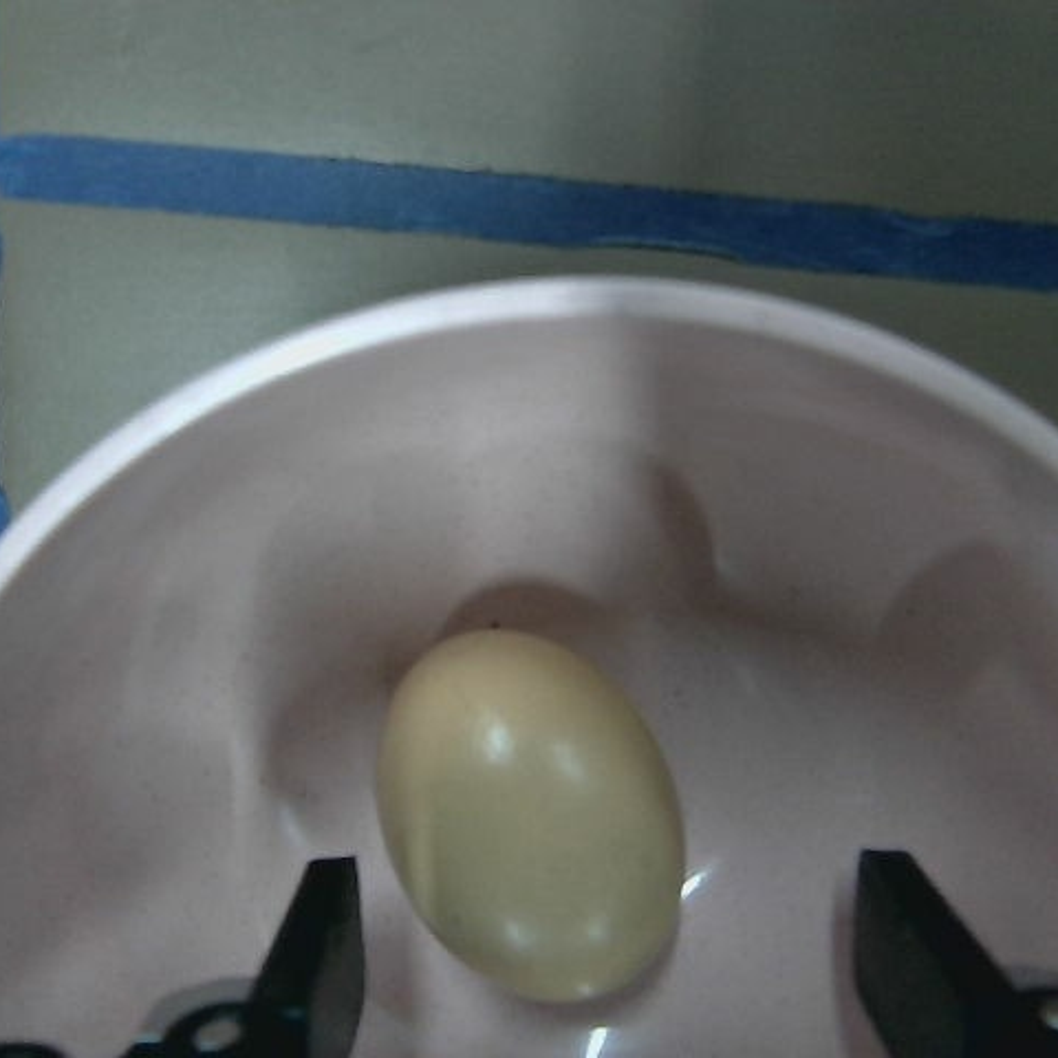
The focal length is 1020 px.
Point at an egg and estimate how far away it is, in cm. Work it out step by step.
Position in the image: (525, 787)
Edges: (530, 635), (530, 997)
Size in pixels = 997 − 635 = 362 px
Actual size ≈ 5.2 cm
Distance = focal length × actual size / size in pixels = 1020 × 5.2 / 362 = 14.7 cm
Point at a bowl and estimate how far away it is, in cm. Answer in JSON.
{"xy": [893, 622], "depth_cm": 14.4}
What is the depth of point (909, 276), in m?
0.156
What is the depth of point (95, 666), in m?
0.124
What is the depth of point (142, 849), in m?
0.145
